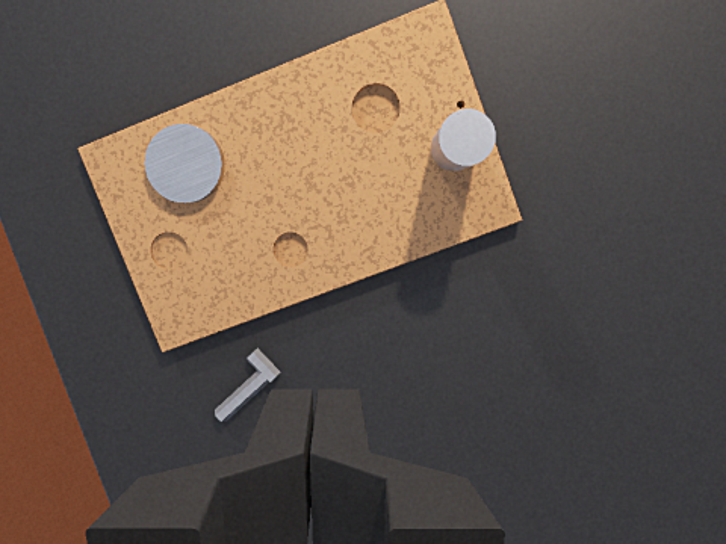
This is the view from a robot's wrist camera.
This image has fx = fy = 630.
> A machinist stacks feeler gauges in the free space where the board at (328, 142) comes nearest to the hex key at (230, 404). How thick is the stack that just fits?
1.7 cm
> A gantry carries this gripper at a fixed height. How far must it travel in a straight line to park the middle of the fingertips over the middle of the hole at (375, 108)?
10.1 cm
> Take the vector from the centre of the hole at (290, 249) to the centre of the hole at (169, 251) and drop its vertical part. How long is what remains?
6.9 cm
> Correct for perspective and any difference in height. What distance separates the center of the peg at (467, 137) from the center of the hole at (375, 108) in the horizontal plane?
4.7 cm
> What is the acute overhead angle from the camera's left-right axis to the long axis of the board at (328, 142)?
21 degrees
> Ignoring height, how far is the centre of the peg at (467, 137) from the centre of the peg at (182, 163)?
14.6 cm
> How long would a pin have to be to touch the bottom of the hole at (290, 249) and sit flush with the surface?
0.4 cm
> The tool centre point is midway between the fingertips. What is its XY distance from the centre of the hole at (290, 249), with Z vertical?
4.6 cm
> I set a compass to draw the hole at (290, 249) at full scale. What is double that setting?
2.0 cm
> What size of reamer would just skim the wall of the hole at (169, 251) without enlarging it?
2.2 cm
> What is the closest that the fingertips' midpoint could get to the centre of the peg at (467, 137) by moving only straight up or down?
9.4 cm
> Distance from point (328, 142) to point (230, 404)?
15.9 cm
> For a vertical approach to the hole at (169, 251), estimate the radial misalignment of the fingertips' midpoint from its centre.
11.0 cm
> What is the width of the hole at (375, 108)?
2.6 cm
